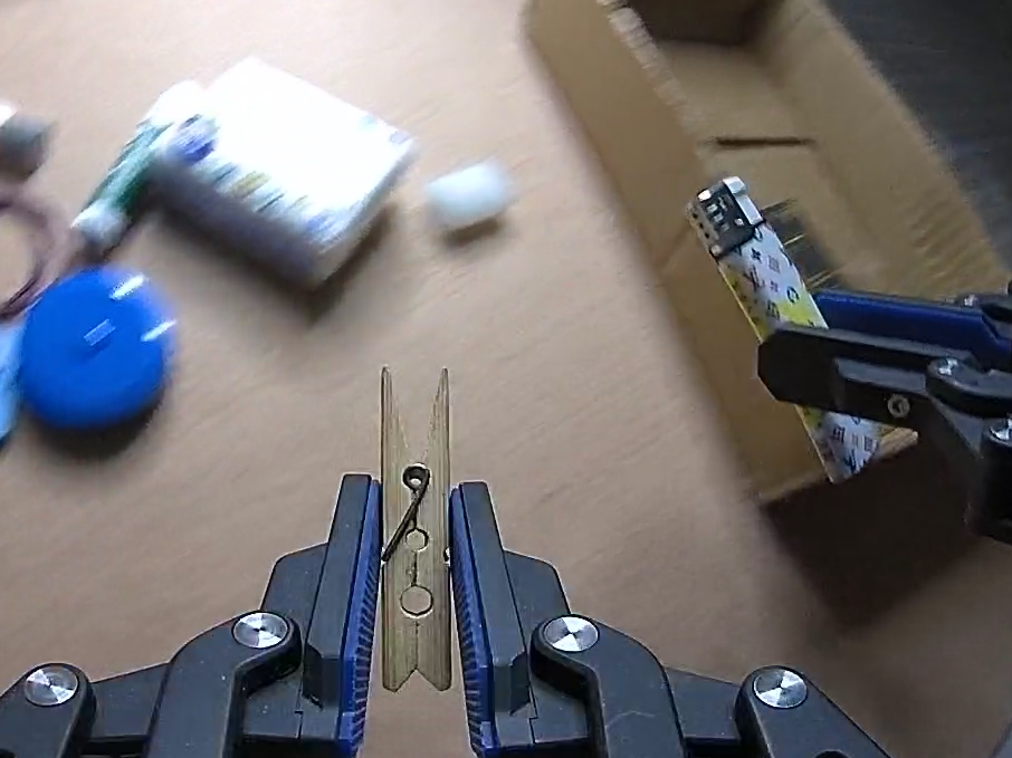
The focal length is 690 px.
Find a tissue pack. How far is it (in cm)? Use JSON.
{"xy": [288, 171], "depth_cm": 21.7}
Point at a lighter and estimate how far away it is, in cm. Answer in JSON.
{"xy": [745, 249], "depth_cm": 15.0}
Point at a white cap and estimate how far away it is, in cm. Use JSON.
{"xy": [467, 198], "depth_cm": 24.9}
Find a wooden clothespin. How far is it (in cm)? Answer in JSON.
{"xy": [416, 571], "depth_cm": 11.8}
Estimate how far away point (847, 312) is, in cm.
15.2
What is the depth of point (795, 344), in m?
0.137
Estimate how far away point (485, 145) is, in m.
0.281
